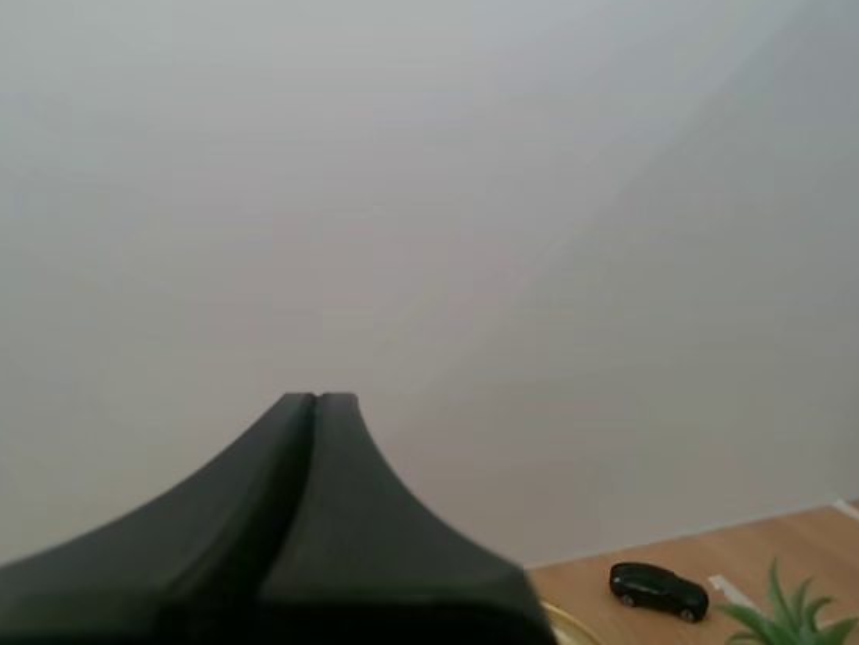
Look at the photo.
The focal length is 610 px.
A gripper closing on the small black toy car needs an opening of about 0.029 m.
